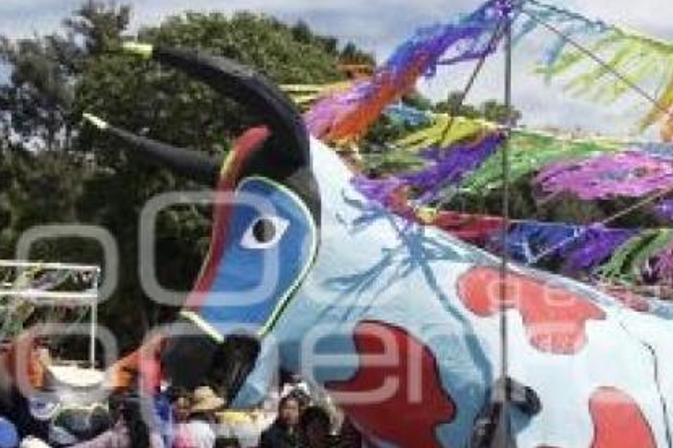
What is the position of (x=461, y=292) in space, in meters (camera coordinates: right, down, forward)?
(0.62, 0.34, 6.72)

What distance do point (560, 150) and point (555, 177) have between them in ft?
1.08

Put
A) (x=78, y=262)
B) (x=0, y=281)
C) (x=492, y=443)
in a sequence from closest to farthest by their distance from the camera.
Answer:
(x=492, y=443), (x=0, y=281), (x=78, y=262)

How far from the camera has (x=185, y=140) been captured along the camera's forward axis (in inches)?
1234

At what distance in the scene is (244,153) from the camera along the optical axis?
22.1ft

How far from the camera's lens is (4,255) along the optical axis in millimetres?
43065

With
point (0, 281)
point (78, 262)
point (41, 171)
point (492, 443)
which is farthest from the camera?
point (41, 171)

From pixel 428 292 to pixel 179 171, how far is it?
145cm

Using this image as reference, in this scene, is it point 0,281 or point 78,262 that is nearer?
point 0,281

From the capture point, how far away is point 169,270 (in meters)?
31.9

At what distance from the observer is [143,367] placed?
6.74 meters

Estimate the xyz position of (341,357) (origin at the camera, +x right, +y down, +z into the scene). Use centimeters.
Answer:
(2, 66, 667)

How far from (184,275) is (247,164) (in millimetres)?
25778

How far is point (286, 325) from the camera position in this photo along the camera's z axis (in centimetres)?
665

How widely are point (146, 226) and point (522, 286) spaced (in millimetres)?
2107

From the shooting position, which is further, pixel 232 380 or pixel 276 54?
pixel 276 54

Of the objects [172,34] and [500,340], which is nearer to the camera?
[500,340]

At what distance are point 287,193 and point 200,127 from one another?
2488cm

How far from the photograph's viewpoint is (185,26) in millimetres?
32769

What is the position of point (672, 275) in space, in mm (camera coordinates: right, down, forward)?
(2222, 333, 8778)

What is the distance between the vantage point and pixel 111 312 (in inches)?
1349

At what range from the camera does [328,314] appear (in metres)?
6.68

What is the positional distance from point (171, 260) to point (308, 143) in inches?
1001
